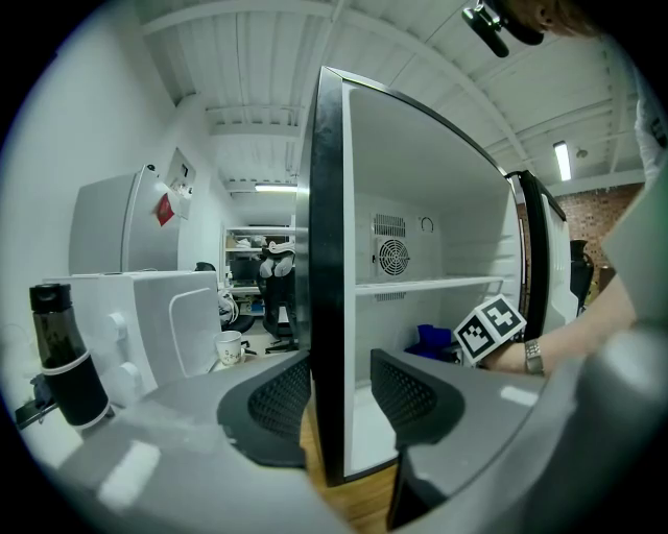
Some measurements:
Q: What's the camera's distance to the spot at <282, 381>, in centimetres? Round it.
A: It's about 6 cm away.
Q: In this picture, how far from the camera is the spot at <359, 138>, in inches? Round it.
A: Maybe 6 in.
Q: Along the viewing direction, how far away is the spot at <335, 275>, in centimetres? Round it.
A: Its depth is about 9 cm.
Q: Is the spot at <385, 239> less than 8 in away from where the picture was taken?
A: no
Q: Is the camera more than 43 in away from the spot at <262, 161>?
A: yes
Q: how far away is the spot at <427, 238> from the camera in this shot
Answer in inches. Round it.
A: I'd estimate 15 in.
